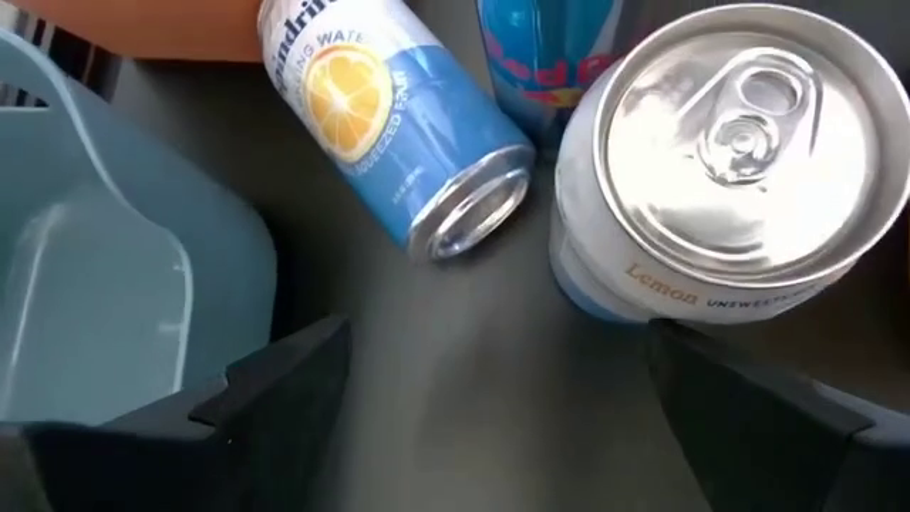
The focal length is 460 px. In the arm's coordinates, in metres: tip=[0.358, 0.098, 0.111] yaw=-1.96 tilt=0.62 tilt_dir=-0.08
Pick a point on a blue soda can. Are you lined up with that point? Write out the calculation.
Blue soda can: pixel (431, 154)
Going straight down, the gripper lands at: (532, 356)
Gap right in the picture ≈ -0.026 m
Gap up in the picture ≈ 0.064 m
Picture right, in the arm's axes = (cos(yaw), sin(yaw)) = (cos(-1.96), sin(-1.96)) = (-0.379, -0.925)
Picture up, in the arm's axes = (-sin(yaw), cos(yaw)) = (0.925, -0.379)
Move = gap right × picture right + gap up × picture up = -0.026 × (-0.379, -0.925) + 0.064 × (0.925, -0.379) = (0.069, 0.000) m
Target = tip + move = (0.358, 0.098) + (0.069, 0.000) = (0.427, 0.098) m
Length of the move = √(0.069² + 0.000²) = 0.069 m
Lined up (within 0.02 m)? 0.069 ≥ 0.02, so no
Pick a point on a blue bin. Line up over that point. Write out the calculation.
Blue bin: pixel (137, 253)
Going straight down, the gripper lands at: (532, 356)
Gap right in the picture ≈ -0.201 m
Gap up in the picture ≈ 0.053 m
Picture right, in the arm's axes = (cos(yaw), sin(yaw)) = (cos(-1.96), sin(-1.96)) = (-0.379, -0.925)
Picture up, in the arm's axes = (-sin(yaw), cos(yaw)) = (0.925, -0.379)
Move = gap right × picture right + gap up × picture up = -0.201 × (-0.379, -0.925) + 0.053 × (0.925, -0.379) = (0.125, 0.166) m
Target = tip + move = (0.358, 0.098) + (0.125, 0.166) = (0.483, 0.264) m
Length of the move = √(0.125² + 0.166²) = 0.208 m
Lined up already (within 0.02 m)? 0.208 ≥ 0.02, so no
